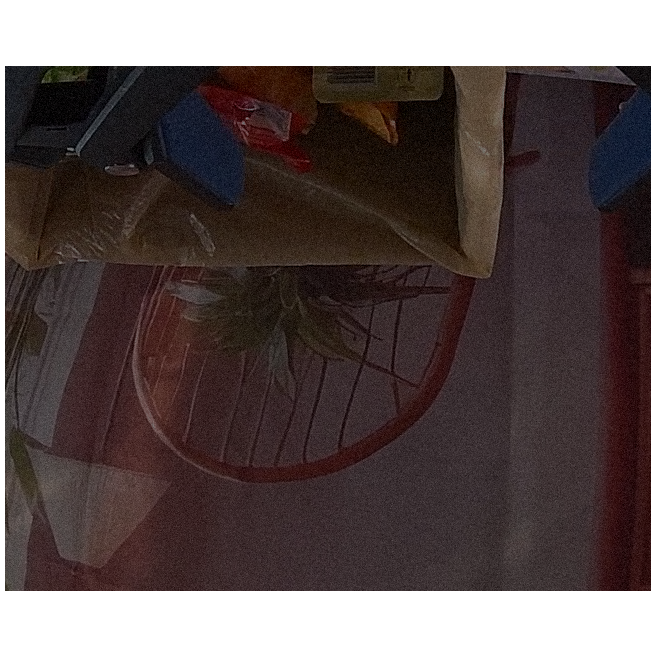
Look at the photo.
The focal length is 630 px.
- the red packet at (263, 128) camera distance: 308 millimetres.
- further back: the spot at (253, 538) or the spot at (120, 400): The spot at (120, 400).
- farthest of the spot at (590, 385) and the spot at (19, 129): The spot at (590, 385).
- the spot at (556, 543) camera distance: 444 millimetres.
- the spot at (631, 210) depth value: 520 millimetres.
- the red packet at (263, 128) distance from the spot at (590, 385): 335 millimetres.
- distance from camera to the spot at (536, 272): 548 millimetres.
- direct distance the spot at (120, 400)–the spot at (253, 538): 255 millimetres.
